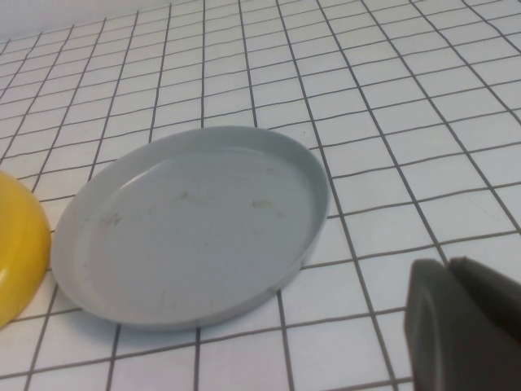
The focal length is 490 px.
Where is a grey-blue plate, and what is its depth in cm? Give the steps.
Location: (196, 224)
Endpoints: (53, 275), (328, 184)
Size in the image = √((328 - 53)² + (275 - 184)²) = 290 px
Real size ≈ 18.6 cm
Depth = focal length × real size / size in the image = 490 × 18.6 / 290 = 31.4 cm
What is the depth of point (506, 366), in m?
0.07
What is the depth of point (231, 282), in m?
0.30
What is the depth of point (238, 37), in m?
0.59
